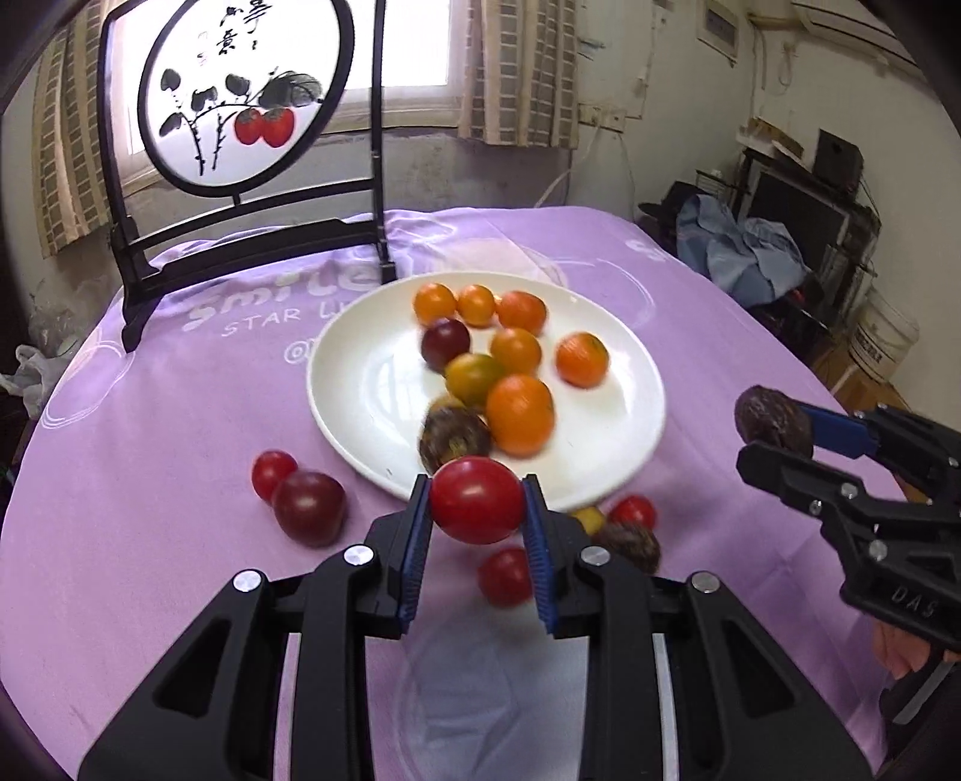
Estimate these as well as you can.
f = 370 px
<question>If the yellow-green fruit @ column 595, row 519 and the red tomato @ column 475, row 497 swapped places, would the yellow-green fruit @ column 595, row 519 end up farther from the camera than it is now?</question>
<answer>No</answer>
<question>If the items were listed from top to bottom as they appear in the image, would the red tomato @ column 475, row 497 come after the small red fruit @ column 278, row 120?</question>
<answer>Yes</answer>
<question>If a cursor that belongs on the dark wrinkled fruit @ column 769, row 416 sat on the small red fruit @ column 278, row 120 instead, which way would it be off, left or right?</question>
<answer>Left</answer>
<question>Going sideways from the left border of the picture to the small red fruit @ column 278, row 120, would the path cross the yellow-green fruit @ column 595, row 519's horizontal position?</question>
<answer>No</answer>
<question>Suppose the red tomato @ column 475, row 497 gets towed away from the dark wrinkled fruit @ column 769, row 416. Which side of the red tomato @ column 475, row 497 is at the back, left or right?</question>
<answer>Right</answer>
